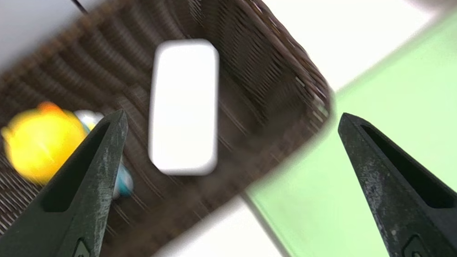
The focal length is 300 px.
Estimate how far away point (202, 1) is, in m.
0.27
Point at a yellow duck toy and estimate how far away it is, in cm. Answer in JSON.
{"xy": [41, 141], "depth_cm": 20.3}
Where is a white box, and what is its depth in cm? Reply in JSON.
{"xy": [183, 107], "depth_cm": 28.0}
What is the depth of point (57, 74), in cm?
27.2
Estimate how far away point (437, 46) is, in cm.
30.1
